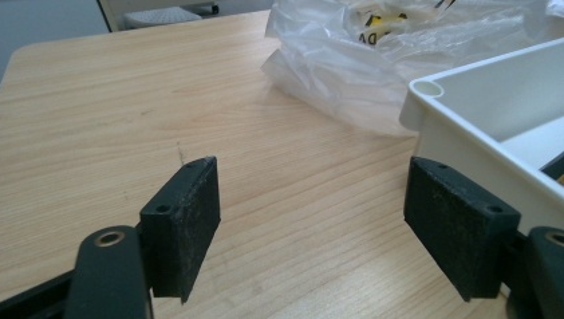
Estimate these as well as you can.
Roughly how much farther back than the point at (347, 291) is the point at (346, 73)?
Something like 3.1cm.

Is the point at (302, 185) nearer than 10cm to the camera or not? Answer yes or no.
No.

Give the depth of the point at (292, 54) relative to the camera.
Depth: 23.7cm.

